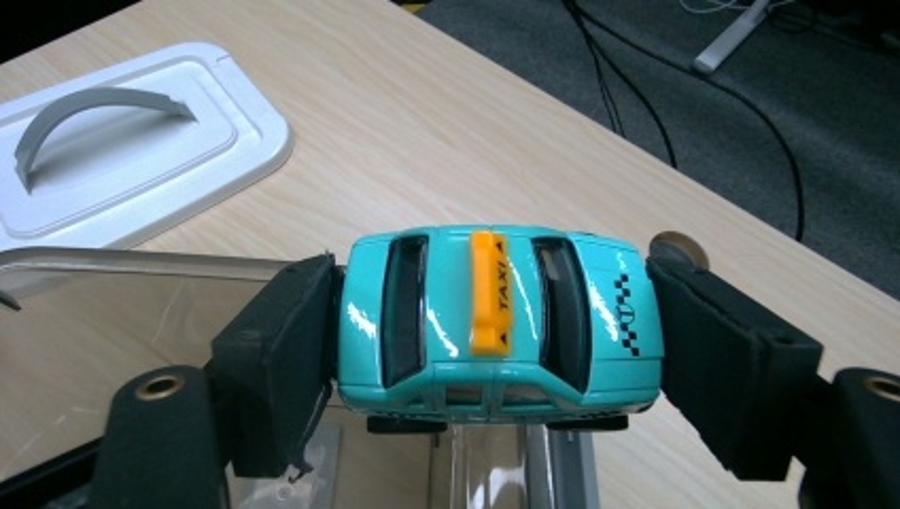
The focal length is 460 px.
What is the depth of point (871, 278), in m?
1.178
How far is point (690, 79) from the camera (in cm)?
148.7
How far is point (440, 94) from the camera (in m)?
0.428
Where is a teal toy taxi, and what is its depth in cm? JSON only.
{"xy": [499, 312], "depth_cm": 7.6}
